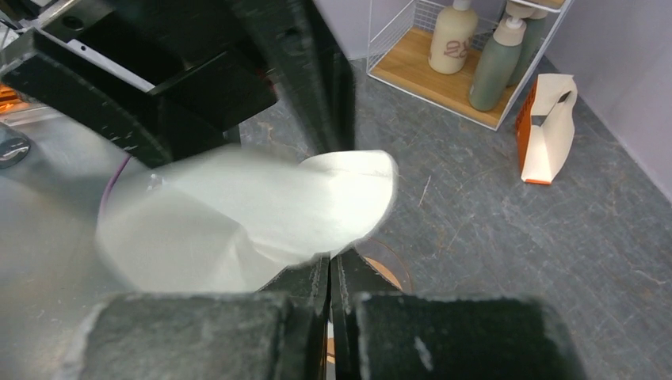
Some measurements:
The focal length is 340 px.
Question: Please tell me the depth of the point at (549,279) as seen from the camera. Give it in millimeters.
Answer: 524

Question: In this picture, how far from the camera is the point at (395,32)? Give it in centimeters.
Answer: 77.9

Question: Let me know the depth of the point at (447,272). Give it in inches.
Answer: 21.2

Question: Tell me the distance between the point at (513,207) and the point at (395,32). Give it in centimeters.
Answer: 46.8

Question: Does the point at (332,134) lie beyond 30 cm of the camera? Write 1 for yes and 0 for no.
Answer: 0

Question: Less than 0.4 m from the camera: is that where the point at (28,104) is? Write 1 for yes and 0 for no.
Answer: 0

